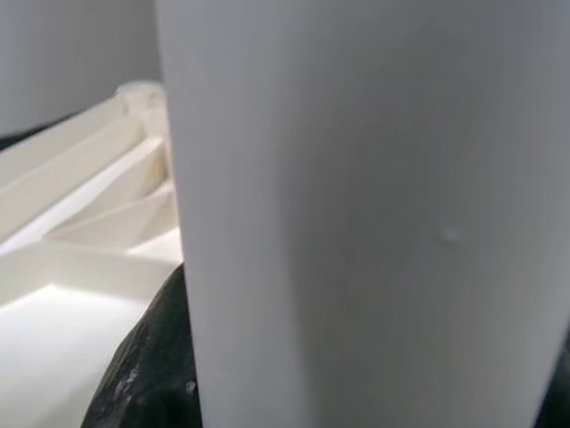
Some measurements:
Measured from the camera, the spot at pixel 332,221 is 4.8 cm away.
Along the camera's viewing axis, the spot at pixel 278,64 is 4.3 cm out.
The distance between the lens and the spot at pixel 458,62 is 4.2 cm.
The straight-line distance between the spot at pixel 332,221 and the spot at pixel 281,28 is 2.0 cm.
